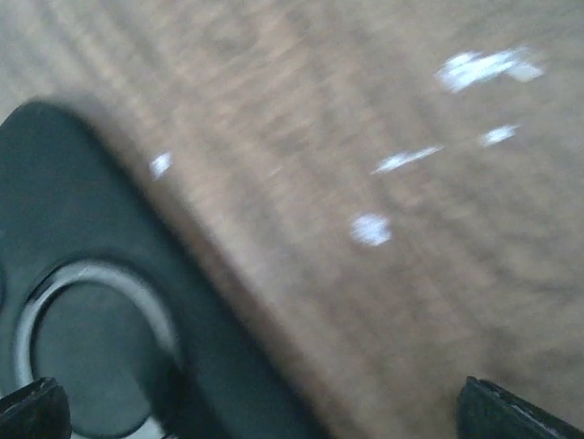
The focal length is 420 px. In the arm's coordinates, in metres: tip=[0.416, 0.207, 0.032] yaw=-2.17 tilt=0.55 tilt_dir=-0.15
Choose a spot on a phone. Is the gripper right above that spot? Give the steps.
Phone: pixel (66, 282)
Going straight down, the gripper lands at: (270, 397)
Offset right in the picture ≈ -0.061 m
Offset up in the picture ≈ 0.027 m
Picture right, in the arm's axes = (cos(yaw), sin(yaw)) = (cos(-2.17), sin(-2.17)) = (-0.564, -0.826)
Picture up, in the arm's axes = (-sin(yaw), cos(yaw)) = (0.826, -0.564)
Move = offset right × picture right + offset up × picture up = -0.061 × (-0.564, -0.826) + 0.027 × (0.826, -0.564) = (0.057, 0.035) m
New position = tip + move = (0.416, 0.207) + (0.057, 0.035) = (0.473, 0.242) m
Distance to move = √(0.057² + 0.035²) = 0.067 m
Lined up (within 0.02 m)? 0.067 ≥ 0.02, so no
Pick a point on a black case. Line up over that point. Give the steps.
Black case: pixel (59, 201)
Going straight down, the gripper lands at: (270, 397)
Offset right in the picture ≈ -0.064 m
Offset up in the picture ≈ 0.051 m
Picture right, in the arm's axes = (cos(yaw), sin(yaw)) = (cos(-2.17), sin(-2.17)) = (-0.564, -0.826)
Picture up, in the arm's axes = (-sin(yaw), cos(yaw)) = (0.826, -0.564)
Move = offset right × picture right + offset up × picture up = -0.064 × (-0.564, -0.826) + 0.051 × (0.826, -0.564) = (0.078, 0.024) m
New position = tip + move = (0.416, 0.207) + (0.078, 0.024) = (0.494, 0.231) m
Distance to move = √(0.078² + 0.024²) = 0.082 m
Lined up to begin with (within 0.02 m)? 0.082 ≥ 0.02, so no
